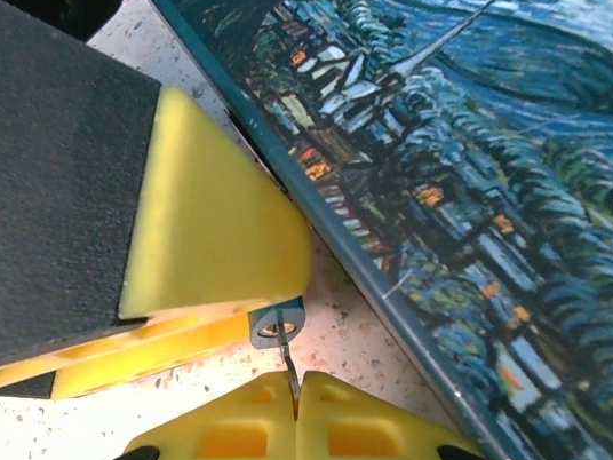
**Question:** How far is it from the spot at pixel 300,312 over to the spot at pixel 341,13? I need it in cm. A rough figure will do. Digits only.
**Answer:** 7

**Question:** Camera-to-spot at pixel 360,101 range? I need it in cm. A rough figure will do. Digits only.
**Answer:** 8

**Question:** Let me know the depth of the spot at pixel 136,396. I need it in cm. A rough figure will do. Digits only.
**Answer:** 14

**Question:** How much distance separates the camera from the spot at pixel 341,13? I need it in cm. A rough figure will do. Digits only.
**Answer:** 9

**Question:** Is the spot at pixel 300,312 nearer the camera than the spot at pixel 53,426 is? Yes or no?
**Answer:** Yes.

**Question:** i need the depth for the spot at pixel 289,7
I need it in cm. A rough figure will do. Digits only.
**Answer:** 9

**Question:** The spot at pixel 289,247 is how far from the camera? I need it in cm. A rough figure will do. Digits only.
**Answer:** 8

